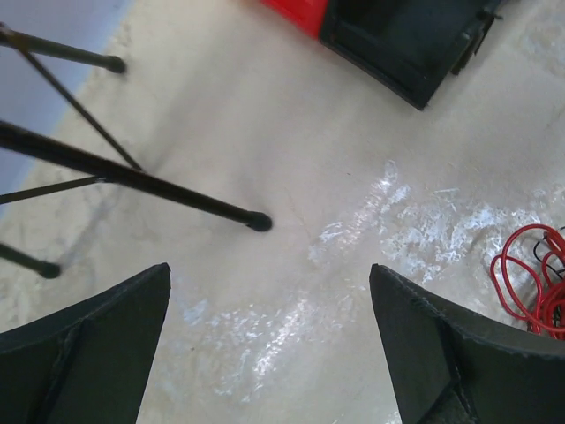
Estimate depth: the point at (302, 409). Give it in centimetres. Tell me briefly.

The depth of the point at (302, 409) is 31.1 cm.

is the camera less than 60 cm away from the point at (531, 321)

yes

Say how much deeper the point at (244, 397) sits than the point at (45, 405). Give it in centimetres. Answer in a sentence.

The depth offset of the point at (244, 397) relative to the point at (45, 405) is 25.4 cm.

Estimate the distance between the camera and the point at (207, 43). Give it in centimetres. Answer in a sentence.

From the lens, the point at (207, 43) is about 38.0 cm away.

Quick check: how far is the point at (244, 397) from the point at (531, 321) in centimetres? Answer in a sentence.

In the real scene, the point at (244, 397) and the point at (531, 321) are separated by 25.5 cm, point to point.

